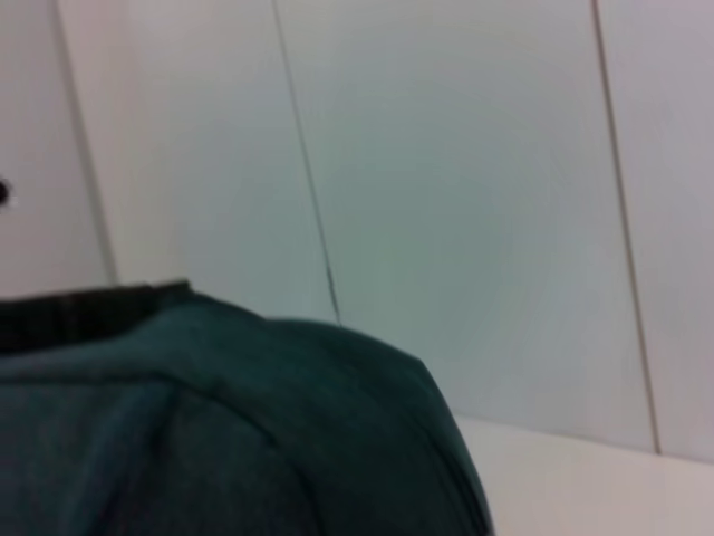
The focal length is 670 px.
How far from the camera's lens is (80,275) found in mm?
1476

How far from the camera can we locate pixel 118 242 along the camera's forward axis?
4.661 feet

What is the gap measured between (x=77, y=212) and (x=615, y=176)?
4.149 ft

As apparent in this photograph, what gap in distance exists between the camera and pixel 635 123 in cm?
47.2

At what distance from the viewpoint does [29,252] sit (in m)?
1.426

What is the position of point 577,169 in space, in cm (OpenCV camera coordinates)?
(16.1, -7.7, 51.3)

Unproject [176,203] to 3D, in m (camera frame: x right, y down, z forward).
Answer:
(-0.294, -0.105, 1.060)

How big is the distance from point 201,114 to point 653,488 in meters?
0.727

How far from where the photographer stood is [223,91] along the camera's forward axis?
0.874m

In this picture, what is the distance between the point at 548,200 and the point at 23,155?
1.239m

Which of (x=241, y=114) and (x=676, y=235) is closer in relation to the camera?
(x=676, y=235)

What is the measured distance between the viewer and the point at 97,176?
1435 millimetres

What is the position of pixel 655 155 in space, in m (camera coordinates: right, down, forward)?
(0.199, -0.079, 0.466)

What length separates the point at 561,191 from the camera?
528 mm

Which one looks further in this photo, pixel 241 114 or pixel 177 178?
pixel 177 178

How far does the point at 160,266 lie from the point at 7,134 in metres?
0.464

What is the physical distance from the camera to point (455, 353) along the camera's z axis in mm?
658

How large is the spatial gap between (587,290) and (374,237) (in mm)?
251

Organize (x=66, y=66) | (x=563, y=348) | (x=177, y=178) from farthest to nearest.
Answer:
1. (x=66, y=66)
2. (x=177, y=178)
3. (x=563, y=348)

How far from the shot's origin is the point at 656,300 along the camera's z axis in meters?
0.489

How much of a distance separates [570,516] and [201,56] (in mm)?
712

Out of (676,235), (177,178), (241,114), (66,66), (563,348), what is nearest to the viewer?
(676,235)

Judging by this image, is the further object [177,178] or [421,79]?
[177,178]
